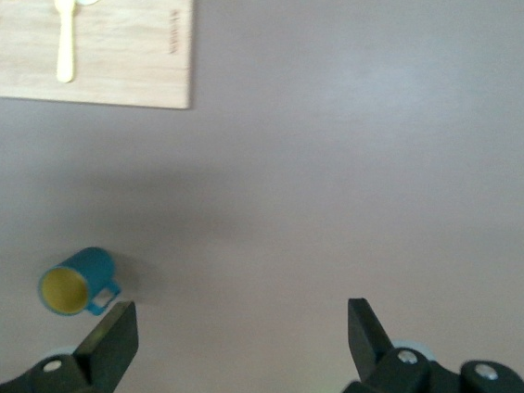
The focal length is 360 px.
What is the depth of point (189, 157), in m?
0.616
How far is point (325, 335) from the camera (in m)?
0.656
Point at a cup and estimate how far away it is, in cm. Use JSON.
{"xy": [71, 285], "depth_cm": 59.1}
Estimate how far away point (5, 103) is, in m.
0.607
